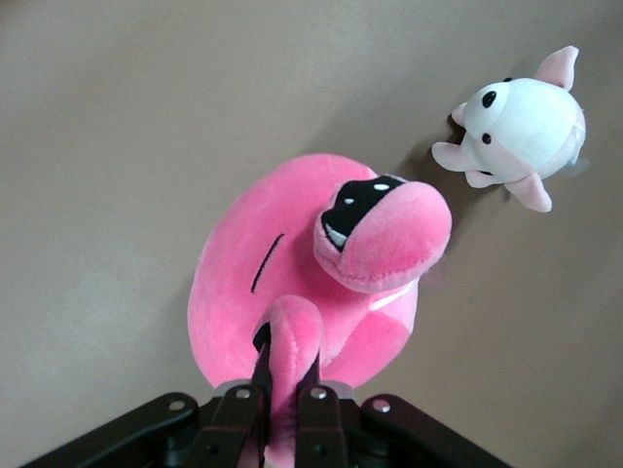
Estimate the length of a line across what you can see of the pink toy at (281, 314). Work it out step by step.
Real span ≈ 13.2 cm
Endpoints: (214, 386), (406, 182)
Span in pixels = √((406 − 214)² + (386 − 182)²) = 280 px
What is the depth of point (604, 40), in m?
0.533
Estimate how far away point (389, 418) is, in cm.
10.4
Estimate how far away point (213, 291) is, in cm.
19.8
